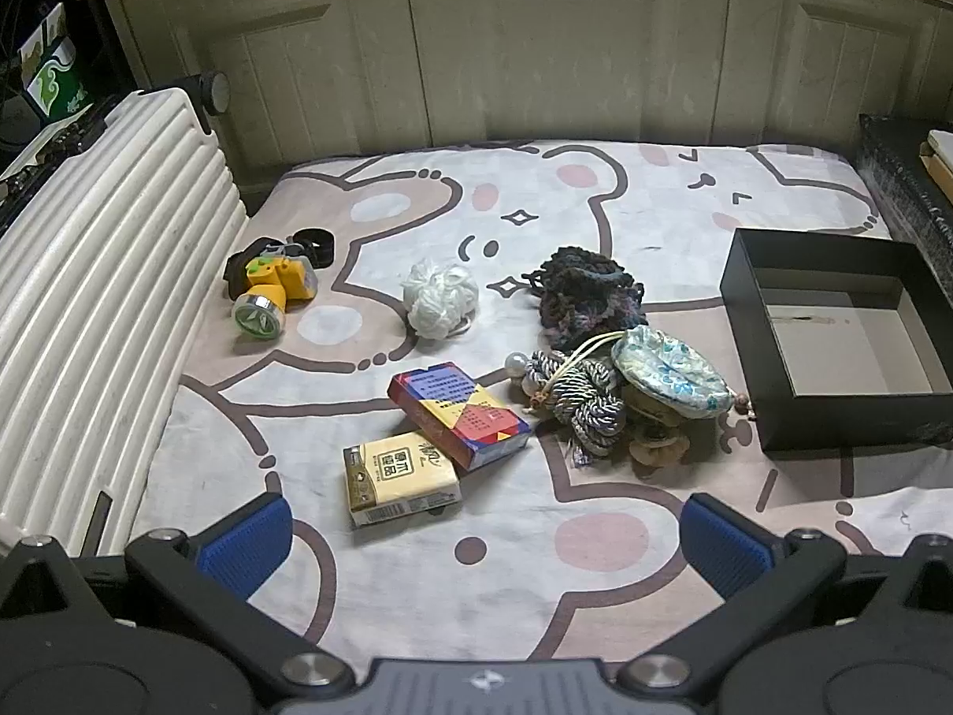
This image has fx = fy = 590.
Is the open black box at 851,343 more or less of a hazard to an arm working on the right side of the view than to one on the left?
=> more
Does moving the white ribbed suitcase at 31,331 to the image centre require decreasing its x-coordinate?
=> no
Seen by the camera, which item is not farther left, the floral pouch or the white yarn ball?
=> the floral pouch
